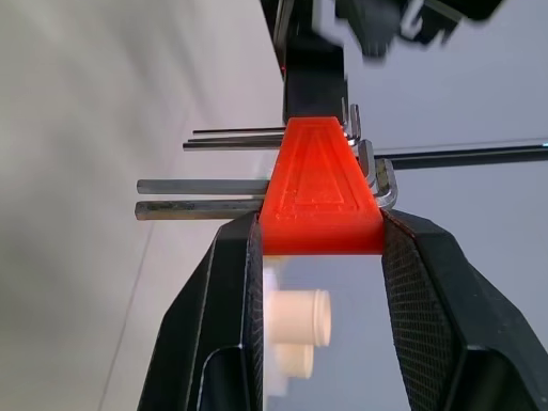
How far does the camera sit from pixel (308, 36), in metres? Digits only.
Answer: 0.157
I need to know which is nearer the camera, pixel (507, 373) or pixel (260, 250).
Answer: pixel (507, 373)
Pixel (397, 268) is how far from the camera, in metres? Digits only.
Answer: 0.083
